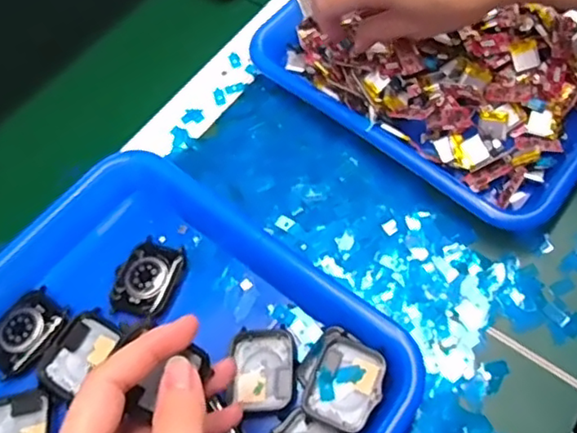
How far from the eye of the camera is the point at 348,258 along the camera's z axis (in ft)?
1.253

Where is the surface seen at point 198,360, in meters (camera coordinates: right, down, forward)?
(-0.040, 0.065, 0.302)

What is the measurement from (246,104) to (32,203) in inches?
11.59

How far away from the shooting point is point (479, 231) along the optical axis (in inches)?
14.88

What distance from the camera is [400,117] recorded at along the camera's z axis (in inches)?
15.61

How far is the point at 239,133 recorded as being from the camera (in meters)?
0.436

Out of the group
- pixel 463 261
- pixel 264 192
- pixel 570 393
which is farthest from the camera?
pixel 264 192

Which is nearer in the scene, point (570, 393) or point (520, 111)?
point (570, 393)

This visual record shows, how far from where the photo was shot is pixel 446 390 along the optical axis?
1.130 feet

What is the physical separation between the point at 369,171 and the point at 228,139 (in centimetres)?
10.5

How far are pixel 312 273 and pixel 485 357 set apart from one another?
0.362 feet

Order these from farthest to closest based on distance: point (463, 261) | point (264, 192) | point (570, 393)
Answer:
point (264, 192) → point (463, 261) → point (570, 393)

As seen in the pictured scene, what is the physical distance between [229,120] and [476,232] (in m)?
0.194

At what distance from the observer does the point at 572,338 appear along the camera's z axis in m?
0.343

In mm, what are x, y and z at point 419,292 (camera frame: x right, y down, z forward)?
(81, 44, 367)

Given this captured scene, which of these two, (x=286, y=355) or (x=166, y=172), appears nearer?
(x=286, y=355)

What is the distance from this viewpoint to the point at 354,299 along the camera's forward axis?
0.350 metres

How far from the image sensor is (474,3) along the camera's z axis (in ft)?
1.063

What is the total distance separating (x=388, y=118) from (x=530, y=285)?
0.462 feet

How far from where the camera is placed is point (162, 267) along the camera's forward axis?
388 mm

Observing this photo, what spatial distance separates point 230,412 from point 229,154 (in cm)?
18.0

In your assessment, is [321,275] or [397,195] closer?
[321,275]

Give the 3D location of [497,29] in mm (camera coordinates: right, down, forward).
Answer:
(149, -133, 395)
